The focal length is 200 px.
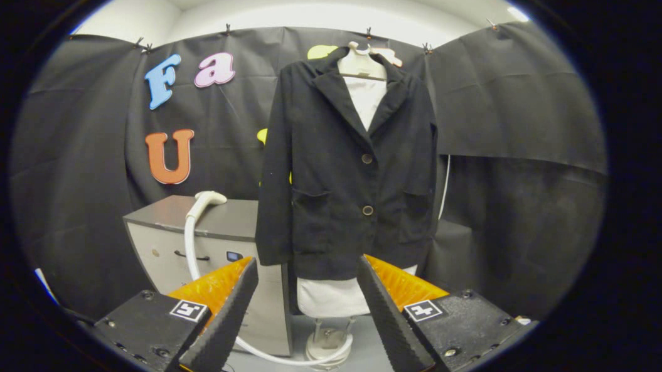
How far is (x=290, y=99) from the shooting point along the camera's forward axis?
1.328ft

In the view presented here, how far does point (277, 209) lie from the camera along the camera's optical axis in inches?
16.09

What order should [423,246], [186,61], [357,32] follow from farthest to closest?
[357,32], [186,61], [423,246]

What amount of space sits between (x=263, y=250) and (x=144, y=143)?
90.7 cm

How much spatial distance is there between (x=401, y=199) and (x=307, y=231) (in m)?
0.228

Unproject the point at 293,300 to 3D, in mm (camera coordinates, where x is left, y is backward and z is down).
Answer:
(102, -515, 404)

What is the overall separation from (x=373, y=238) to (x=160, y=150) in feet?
3.268

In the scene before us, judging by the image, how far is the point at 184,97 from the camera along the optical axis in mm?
665

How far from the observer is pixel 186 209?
1.639 feet

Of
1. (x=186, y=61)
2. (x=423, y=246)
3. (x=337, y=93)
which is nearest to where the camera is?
(x=337, y=93)

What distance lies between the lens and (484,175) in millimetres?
743

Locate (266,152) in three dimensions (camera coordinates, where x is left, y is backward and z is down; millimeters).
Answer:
(138, -413, -82)

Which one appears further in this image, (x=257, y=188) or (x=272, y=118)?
(x=257, y=188)

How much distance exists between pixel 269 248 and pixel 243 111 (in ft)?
2.210

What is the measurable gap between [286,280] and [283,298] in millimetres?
83

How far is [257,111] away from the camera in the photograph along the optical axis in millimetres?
771

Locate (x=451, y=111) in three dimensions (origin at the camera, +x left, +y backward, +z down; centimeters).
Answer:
(-63.5, -83.7, -42.6)

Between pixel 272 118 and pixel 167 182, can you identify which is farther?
pixel 167 182

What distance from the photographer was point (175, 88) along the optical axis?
63.6 centimetres

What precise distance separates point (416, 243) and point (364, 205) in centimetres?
19.0

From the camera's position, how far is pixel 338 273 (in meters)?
0.432

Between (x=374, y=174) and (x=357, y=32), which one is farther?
(x=357, y=32)

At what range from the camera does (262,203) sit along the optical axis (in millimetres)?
406
